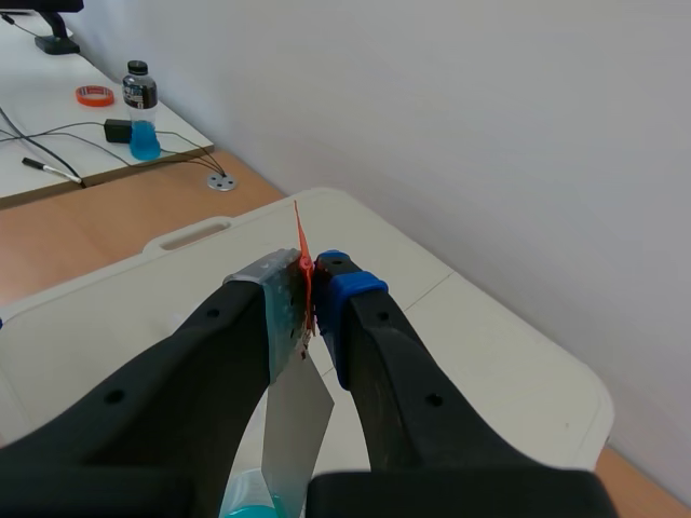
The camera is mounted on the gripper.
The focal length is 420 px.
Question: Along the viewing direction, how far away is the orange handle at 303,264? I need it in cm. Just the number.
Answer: 12.8

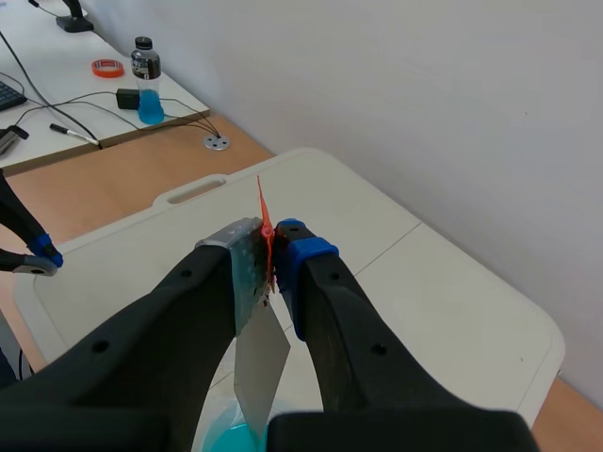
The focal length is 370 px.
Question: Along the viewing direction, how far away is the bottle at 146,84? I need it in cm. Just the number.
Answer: 96.9

